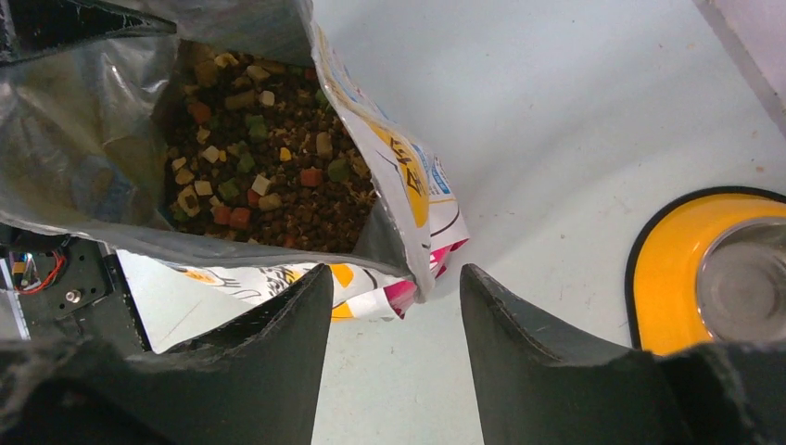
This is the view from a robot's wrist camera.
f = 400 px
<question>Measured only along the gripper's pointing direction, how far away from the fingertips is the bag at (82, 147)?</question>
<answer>about 0.083 meters</answer>
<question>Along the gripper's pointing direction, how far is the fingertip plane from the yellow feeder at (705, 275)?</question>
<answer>about 0.123 meters</answer>
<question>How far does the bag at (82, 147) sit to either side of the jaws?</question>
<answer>0.166 meters to the left</answer>
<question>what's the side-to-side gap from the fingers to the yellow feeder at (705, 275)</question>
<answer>0.302 meters to the right</answer>
